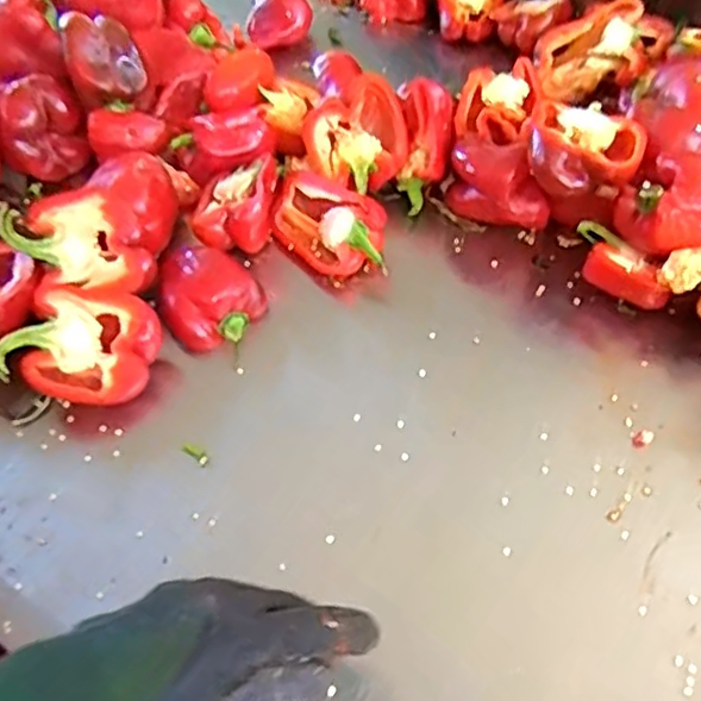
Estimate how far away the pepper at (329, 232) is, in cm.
61.7
